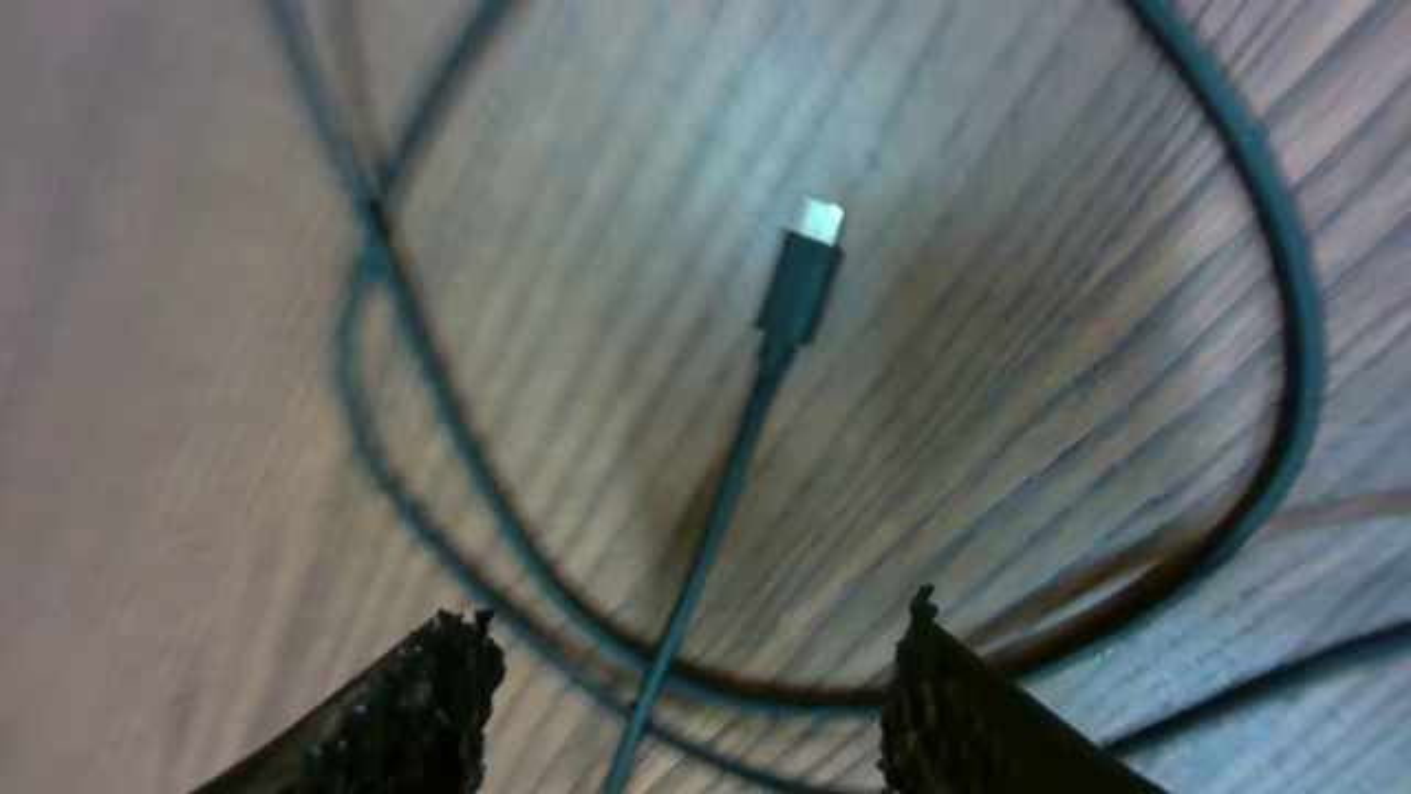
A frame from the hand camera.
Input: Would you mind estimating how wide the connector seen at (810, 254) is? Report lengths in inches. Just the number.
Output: 0.4
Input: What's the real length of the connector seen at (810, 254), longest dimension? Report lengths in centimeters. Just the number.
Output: 2.9
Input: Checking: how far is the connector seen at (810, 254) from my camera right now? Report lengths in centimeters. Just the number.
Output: 13.9
